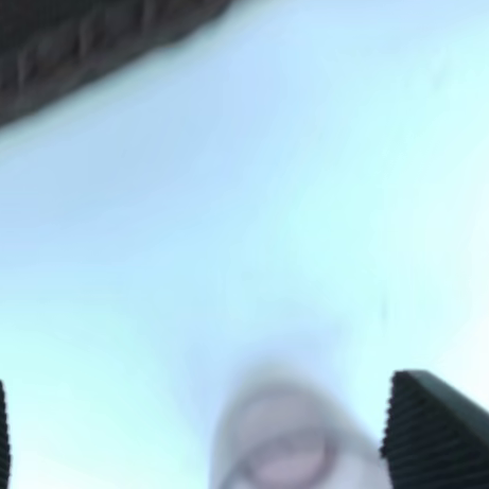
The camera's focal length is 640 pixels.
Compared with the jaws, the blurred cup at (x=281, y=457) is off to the right.
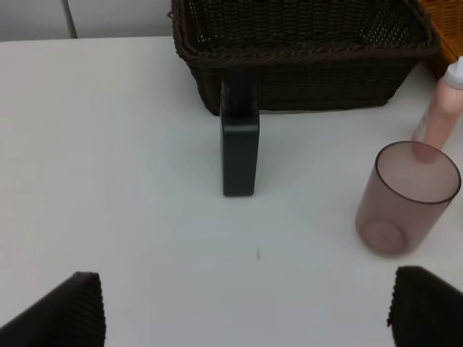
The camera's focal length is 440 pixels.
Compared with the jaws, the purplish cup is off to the right.
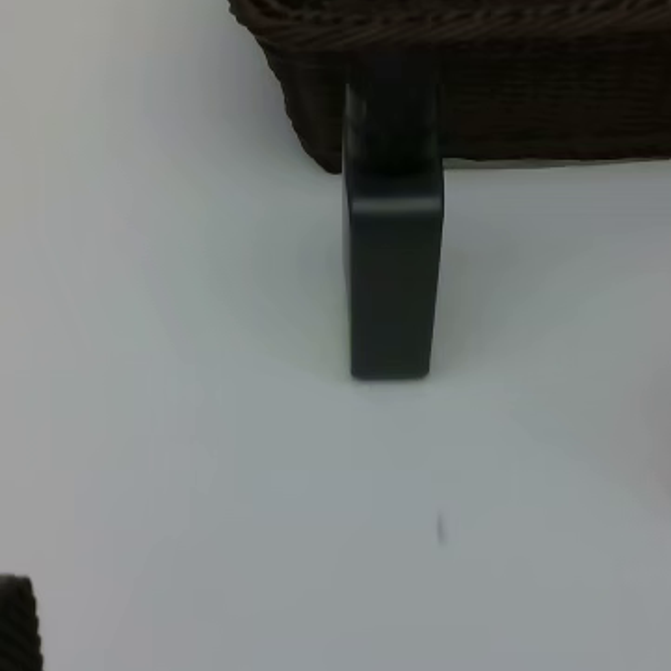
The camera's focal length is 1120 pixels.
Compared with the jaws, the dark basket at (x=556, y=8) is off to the right.
